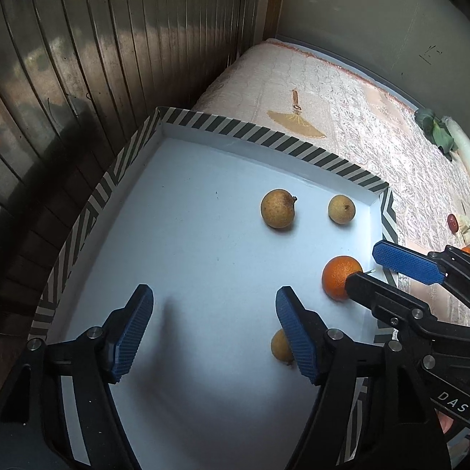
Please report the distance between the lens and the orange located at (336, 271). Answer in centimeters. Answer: 13.1
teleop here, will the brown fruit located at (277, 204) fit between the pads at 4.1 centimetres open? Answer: Yes.
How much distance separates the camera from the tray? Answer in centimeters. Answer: 12.0
